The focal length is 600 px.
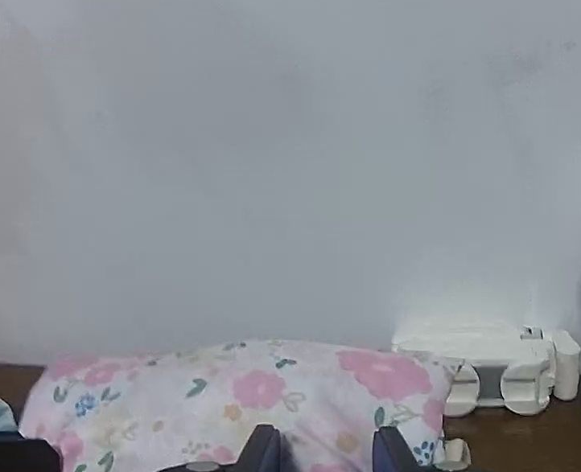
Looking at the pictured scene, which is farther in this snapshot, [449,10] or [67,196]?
[67,196]

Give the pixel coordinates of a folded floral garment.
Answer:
(231, 396)

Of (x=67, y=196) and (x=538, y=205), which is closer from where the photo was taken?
(x=538, y=205)

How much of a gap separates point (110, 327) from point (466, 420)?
25.6cm

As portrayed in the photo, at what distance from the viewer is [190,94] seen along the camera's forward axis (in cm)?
34.1

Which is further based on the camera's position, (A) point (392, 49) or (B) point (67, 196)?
(B) point (67, 196)

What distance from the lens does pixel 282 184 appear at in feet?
1.127

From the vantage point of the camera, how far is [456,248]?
0.325m

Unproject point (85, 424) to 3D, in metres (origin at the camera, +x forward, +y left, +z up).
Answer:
(0.175, 0.065, -0.058)

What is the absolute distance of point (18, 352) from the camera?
45.9 centimetres

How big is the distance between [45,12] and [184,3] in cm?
10.2

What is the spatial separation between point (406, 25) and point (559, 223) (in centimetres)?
13.3

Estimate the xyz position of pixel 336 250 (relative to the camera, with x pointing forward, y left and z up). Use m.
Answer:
(0.347, -0.027, -0.008)

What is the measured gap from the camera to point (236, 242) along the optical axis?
0.365m

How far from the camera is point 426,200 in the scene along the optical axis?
322 mm

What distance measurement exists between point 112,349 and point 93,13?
0.774 feet

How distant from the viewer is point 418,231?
329mm

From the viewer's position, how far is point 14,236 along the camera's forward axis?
0.419 m

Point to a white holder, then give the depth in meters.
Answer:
[488,363], 0.301 meters
